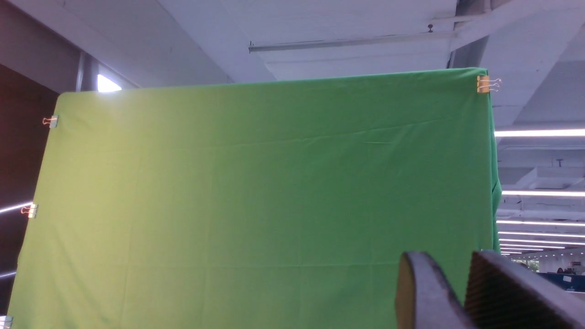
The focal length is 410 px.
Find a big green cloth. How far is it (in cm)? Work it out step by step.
Location: (256, 200)
Edge pixels: (28, 223), (501, 194)
Size in the image = sqrt((501 - 28)^2 + (223 - 194)^2) = 474 px
True size: about 106.2 cm
Depth = focal length * true size / size in the image = 410 * 106.2 / 474 = 91.9 cm
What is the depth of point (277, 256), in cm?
83.2
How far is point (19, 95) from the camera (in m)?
2.46
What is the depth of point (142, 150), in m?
0.97
